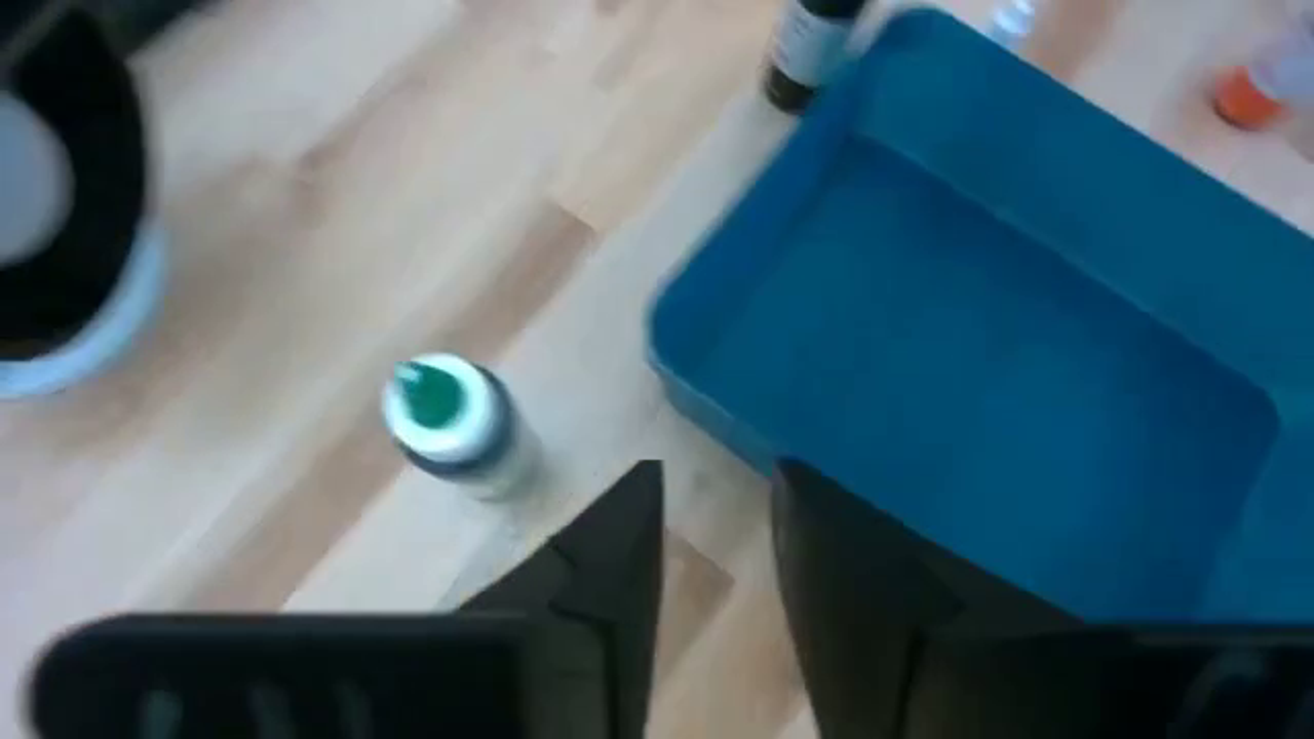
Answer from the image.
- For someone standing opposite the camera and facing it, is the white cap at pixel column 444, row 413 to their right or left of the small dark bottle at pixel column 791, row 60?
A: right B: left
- A: right
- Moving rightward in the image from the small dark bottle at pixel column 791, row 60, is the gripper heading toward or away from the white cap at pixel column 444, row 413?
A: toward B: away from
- B: away from
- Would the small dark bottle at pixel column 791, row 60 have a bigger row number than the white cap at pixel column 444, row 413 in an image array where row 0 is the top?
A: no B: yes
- A: no
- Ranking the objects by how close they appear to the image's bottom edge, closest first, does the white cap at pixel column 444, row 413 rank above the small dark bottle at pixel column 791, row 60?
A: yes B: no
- A: yes
